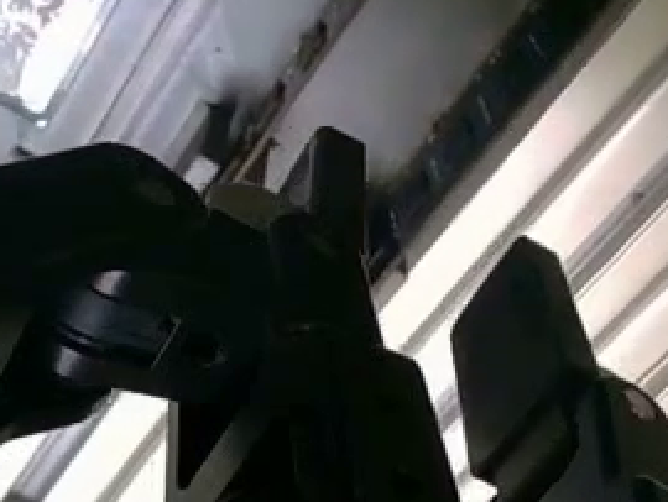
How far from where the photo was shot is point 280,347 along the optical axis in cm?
10.0

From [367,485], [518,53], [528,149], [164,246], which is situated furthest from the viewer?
[528,149]

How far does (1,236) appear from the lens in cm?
9.1

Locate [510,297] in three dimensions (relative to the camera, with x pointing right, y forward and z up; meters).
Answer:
(0.025, 0.139, -0.007)

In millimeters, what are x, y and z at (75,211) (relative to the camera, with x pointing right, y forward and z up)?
(-25, 98, 4)

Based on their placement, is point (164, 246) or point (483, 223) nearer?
point (164, 246)

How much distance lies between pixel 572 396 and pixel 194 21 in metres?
0.116

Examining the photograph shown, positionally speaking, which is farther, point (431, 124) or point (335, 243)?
point (431, 124)

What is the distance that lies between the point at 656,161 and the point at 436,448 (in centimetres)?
15.8

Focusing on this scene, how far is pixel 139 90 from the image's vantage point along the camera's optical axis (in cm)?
20.1

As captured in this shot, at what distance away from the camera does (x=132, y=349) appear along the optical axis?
0.100 meters

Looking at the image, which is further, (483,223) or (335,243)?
(483,223)

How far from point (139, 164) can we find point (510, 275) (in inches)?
2.32

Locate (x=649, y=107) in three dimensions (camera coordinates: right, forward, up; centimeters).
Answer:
(7.1, 21.7, 3.2)

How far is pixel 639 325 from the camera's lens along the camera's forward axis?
0.247m

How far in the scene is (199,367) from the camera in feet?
0.341

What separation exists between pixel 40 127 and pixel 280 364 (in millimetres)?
124

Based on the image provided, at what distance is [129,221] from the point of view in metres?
0.101

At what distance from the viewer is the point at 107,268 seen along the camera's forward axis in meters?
0.094

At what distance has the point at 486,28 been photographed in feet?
0.651

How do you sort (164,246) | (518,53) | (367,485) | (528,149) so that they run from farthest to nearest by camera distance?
1. (528,149)
2. (518,53)
3. (164,246)
4. (367,485)

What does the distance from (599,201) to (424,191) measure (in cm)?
4.9
